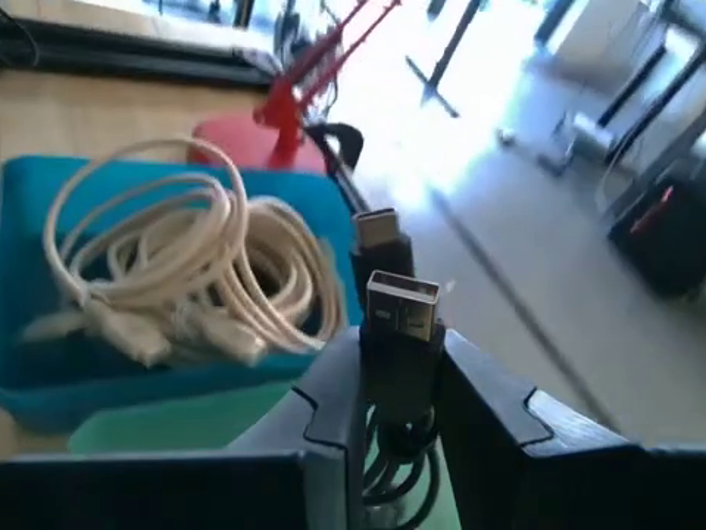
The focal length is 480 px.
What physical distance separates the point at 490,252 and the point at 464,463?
2.252 metres

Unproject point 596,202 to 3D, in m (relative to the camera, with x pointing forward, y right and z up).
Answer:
(3.084, 1.594, 0.409)

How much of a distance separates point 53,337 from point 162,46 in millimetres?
443

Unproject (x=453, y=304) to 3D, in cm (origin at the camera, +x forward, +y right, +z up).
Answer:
(190.2, 40.4, -15.6)

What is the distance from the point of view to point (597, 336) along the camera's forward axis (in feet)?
6.926

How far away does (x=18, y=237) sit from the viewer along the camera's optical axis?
31.9 centimetres

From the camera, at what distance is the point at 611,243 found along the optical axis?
277.1 cm

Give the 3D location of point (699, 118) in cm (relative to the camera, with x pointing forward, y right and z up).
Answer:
(269.8, 199.9, 84.5)

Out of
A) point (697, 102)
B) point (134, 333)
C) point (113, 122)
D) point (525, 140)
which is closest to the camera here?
point (134, 333)

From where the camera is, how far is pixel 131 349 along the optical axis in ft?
0.827

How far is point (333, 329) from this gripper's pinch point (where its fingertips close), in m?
0.268

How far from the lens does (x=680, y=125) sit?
289.5cm

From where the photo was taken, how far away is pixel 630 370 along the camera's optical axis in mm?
2032

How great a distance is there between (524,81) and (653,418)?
126.51 inches

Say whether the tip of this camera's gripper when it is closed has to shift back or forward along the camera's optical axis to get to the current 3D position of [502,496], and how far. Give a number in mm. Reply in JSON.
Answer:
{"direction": "back", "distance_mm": 45}

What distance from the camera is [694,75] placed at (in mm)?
2824

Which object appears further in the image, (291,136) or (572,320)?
(572,320)

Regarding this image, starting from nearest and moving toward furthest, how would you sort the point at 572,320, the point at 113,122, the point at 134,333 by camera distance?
the point at 134,333 → the point at 113,122 → the point at 572,320

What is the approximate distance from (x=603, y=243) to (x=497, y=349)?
135.7 centimetres

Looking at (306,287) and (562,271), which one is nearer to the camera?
(306,287)

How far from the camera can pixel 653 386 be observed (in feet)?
6.618

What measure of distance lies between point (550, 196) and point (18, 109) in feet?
9.523

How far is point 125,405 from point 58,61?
42.9 cm

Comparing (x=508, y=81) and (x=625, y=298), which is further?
(x=508, y=81)

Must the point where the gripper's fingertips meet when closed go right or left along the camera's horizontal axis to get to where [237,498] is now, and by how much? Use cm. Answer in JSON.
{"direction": "left", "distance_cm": 2.0}

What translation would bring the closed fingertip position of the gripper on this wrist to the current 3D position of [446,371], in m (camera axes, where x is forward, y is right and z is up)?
(-0.022, 0.005, 0.000)

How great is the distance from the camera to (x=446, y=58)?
10.576 feet
